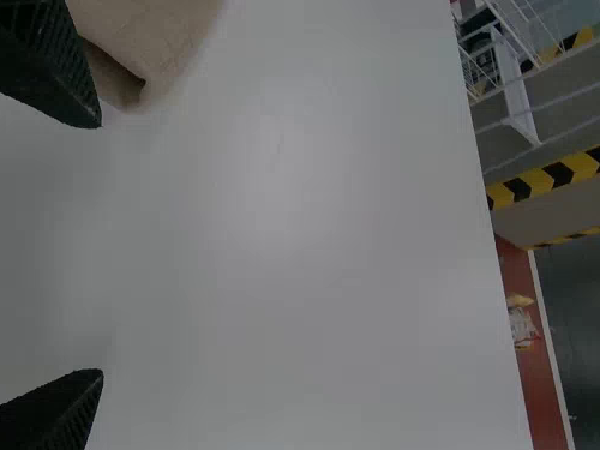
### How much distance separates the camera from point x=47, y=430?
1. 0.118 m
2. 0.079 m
1

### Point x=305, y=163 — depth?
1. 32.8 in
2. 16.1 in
2

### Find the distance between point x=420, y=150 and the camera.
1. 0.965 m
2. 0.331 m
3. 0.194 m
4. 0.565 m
4

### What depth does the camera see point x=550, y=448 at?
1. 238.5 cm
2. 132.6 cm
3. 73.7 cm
1

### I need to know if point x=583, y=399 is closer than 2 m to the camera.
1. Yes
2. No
2

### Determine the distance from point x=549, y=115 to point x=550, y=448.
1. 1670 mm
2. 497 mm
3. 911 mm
1

